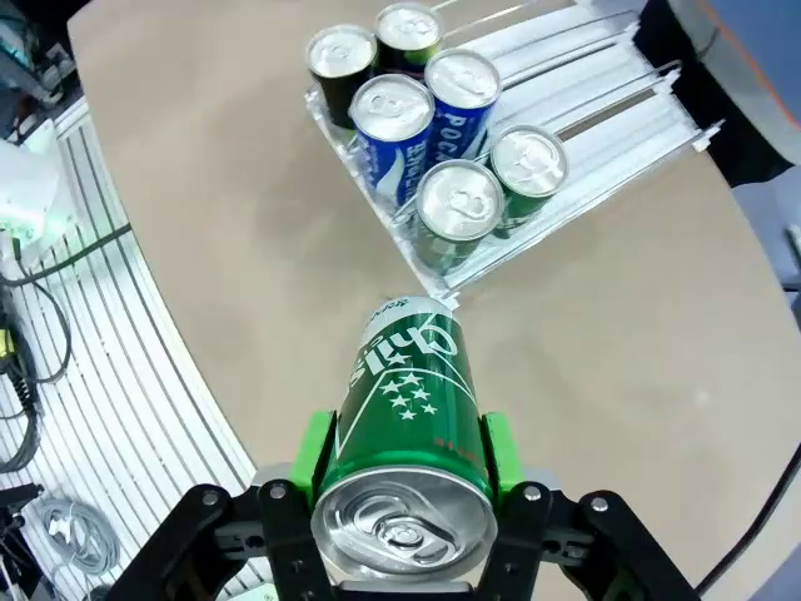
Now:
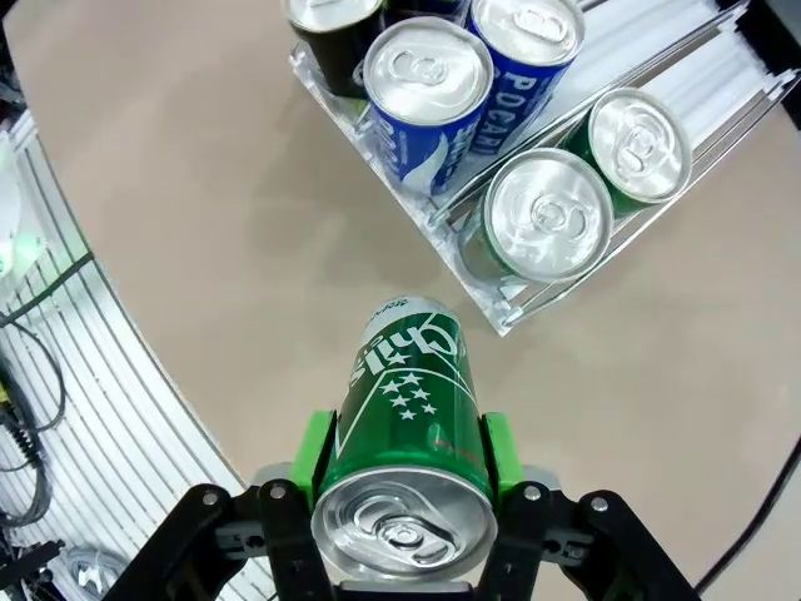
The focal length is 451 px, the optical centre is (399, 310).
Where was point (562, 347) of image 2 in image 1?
[491, 331]
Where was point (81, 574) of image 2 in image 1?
[53, 523]
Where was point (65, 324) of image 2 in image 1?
[82, 292]
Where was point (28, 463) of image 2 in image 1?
[22, 413]
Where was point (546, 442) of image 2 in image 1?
hidden
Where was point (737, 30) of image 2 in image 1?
[672, 93]
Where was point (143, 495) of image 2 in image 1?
[126, 451]
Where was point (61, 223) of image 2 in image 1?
[93, 205]
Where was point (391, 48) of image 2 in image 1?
[371, 92]
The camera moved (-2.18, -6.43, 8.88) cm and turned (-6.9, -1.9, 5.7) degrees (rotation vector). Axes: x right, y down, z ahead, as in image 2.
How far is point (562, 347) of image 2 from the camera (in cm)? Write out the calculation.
Same point in image 1: (491, 331)
Lens distortion: small
Corrected for the turn = (491, 331) rotated by (6.9, 1.9, -5.7) degrees = (506, 267)
Parallax in y = 267 - 347 = -80 px
Pixels from centre = 267 - 310 = -43 px
Depth = (focal length × move down - pixels from centre × move ahead) / parallax = (451 × (-6.43) - (-43) × 8.88) / (-80) = (-2899.93 - (-381.84)) / (-80) = -2518.09 / (-80) = 31.5 cm
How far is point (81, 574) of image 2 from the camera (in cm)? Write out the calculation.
Same point in image 1: (53, 523)
Lens distortion: too large to triangulate
Depth ≈ 44.9 cm
